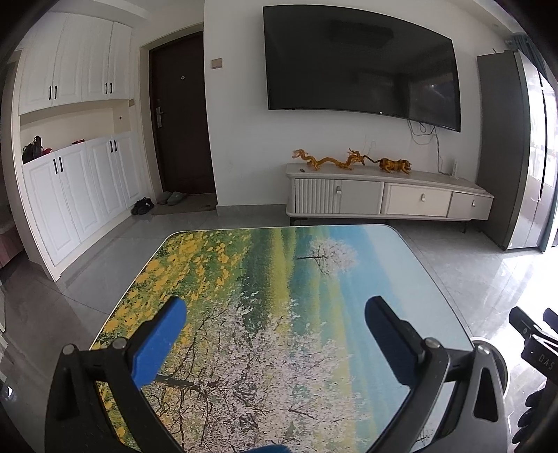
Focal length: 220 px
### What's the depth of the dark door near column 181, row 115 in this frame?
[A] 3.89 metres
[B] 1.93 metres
[B] 1.93 metres

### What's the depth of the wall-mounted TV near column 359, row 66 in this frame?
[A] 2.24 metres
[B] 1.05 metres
[B] 1.05 metres

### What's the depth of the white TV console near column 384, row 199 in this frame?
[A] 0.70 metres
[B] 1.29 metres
[B] 1.29 metres

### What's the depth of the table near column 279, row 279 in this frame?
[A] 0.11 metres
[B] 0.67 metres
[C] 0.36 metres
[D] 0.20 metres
[C] 0.36 metres

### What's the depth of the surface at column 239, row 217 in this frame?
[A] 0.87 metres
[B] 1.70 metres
[B] 1.70 metres

